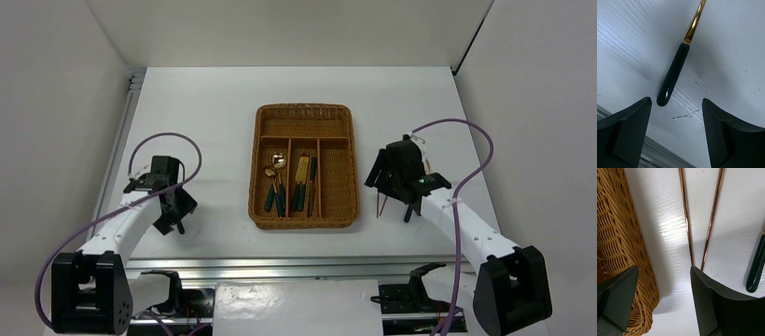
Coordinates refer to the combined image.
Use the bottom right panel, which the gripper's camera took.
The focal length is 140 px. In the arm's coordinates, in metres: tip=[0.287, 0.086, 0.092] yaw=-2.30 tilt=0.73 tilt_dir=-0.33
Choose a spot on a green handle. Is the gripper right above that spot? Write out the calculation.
Green handle: at (758, 262)
Where the gripper would land: (681, 253)
Gap right in the image ≈ 0.107 m
Gap up in the image ≈ -0.002 m
Image right, in the arm's axes = (cos(yaw), sin(yaw)) = (cos(-2.30), sin(-2.30)) = (-0.666, -0.746)
Image up, in the arm's axes = (-sin(yaw), cos(yaw)) = (0.746, -0.666)
Move = gap right × image right + gap up × image up = 0.107 × (-0.666, -0.746) + (-0.002) × (0.746, -0.666) = (-0.073, -0.078) m
Target = tip + move = (0.287, 0.086) + (-0.073, -0.078) = (0.214, 0.008) m
Distance to move = √((-0.073)² + (-0.078)²) = 0.107 m
Lined up (within 0.02 m)? 0.107 ≥ 0.02, so no
